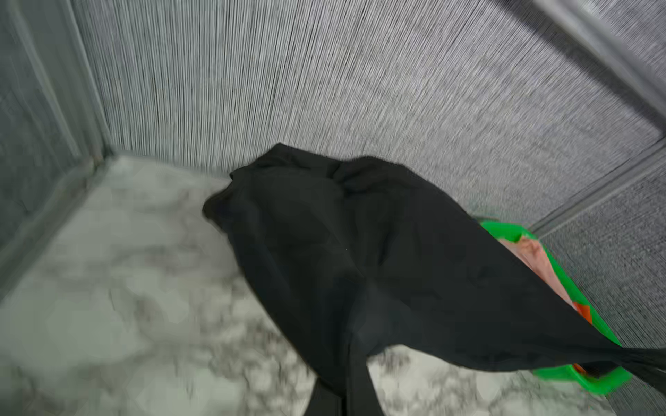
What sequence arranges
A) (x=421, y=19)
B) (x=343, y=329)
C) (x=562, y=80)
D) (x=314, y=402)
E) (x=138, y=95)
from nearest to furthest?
1. (x=314, y=402)
2. (x=343, y=329)
3. (x=421, y=19)
4. (x=138, y=95)
5. (x=562, y=80)

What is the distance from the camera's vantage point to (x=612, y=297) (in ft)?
2.032

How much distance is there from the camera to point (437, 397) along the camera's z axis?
1.325ft

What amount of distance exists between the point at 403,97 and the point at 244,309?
1.469 ft

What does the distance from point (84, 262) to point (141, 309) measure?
105mm

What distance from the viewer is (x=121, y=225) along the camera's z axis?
1.249 ft

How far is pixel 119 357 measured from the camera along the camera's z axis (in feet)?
0.934

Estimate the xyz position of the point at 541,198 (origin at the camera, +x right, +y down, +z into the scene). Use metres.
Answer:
(0.593, -0.039, 0.685)

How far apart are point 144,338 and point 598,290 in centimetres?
103.3

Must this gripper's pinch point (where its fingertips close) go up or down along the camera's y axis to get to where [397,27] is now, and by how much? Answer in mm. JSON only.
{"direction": "up", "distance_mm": 318}

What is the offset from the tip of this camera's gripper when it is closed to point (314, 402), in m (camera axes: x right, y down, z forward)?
(-0.007, -0.002, -0.032)

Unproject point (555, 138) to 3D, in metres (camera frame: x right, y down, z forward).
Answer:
(0.497, -0.160, 0.537)

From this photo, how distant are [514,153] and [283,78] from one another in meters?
0.545

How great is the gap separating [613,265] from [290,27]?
0.946 meters

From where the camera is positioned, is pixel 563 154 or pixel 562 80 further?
pixel 563 154

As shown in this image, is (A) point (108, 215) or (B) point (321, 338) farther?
(A) point (108, 215)

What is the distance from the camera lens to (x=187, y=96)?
0.400 metres

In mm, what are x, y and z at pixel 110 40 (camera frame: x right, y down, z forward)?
(-335, -234, 340)

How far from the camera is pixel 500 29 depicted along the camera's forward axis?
1.216 ft

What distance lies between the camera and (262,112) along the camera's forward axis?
43.1 centimetres

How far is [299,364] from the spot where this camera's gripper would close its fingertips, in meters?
0.319

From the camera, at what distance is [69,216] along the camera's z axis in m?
0.370

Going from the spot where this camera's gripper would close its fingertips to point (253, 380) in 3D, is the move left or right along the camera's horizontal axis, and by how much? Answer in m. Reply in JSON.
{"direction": "left", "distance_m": 0.122}

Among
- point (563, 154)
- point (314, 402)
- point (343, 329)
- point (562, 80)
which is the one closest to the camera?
point (314, 402)

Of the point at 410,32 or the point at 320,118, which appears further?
the point at 320,118

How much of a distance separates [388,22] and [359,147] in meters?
0.207

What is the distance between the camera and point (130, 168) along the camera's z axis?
18.05 inches
